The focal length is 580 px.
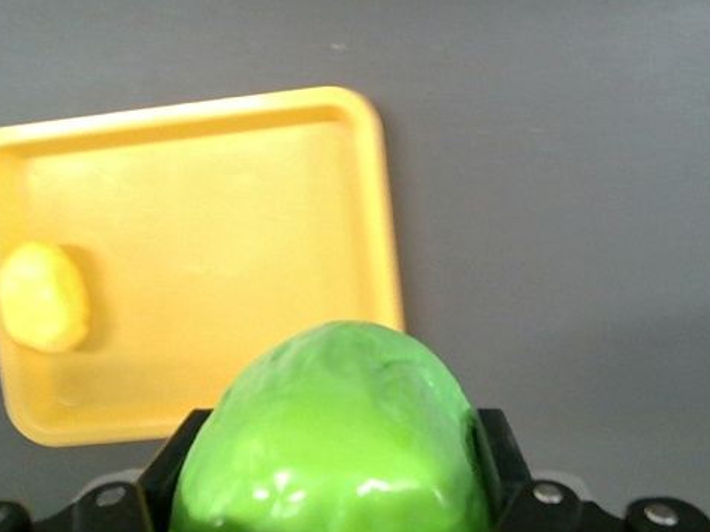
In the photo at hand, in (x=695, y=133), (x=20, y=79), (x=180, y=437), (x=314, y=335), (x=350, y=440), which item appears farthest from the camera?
(x=20, y=79)

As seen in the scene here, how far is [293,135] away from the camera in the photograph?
46.9cm

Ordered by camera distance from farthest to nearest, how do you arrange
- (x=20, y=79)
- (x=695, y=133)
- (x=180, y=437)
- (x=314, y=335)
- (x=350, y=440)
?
(x=20, y=79) > (x=695, y=133) > (x=314, y=335) > (x=180, y=437) > (x=350, y=440)

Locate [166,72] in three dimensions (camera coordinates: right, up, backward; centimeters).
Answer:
(-15.4, 15.9, -47.0)

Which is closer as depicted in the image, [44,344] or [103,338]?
[44,344]

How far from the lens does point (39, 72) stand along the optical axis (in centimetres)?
47.8

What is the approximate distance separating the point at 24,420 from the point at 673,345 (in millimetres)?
549

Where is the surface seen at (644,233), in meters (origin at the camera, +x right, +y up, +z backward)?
(0.237, 0.026, -0.463)

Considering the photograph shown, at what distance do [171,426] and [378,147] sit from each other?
0.288 m

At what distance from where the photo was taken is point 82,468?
52.9 cm

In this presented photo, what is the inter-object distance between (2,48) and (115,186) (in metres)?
0.147

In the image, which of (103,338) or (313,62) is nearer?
(313,62)

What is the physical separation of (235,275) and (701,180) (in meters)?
0.390

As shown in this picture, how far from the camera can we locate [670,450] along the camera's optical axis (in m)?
0.489

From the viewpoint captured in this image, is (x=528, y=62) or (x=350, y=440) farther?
(x=528, y=62)

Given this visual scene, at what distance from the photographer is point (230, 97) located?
1.541ft

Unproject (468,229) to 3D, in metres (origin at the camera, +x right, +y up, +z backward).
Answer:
(0.093, 0.030, -0.473)

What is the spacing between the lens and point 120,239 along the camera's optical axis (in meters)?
0.494

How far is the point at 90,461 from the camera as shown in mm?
528

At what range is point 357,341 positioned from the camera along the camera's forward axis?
15.5 centimetres

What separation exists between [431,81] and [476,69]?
3.7cm

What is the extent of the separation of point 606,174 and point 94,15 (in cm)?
43.7

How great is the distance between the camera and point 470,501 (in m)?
0.121
